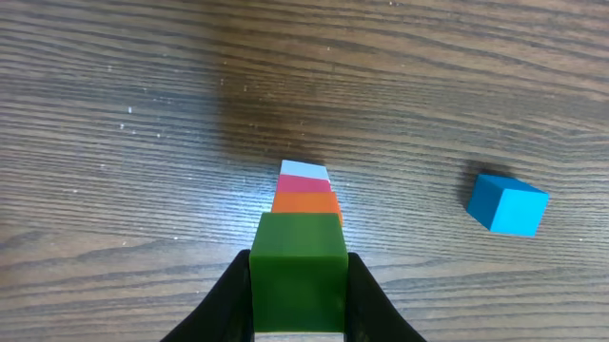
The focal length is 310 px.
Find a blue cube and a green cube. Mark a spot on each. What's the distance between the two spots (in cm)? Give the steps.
Blue cube: at (506, 203), depth: about 16.4 cm
Green cube: at (297, 249), depth: about 8.4 cm
Gap across the image: about 11.0 cm
Depth gap = 16.4 - 8.4 = 8.0 cm
Straight-line distance = sqrt(gap across the image^2 + depth gap^2) = sqrt(11.0^2 + 8.0^2) = 13.6 cm
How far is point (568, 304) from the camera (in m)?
0.22
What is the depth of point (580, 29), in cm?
16.5
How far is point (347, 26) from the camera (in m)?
0.16
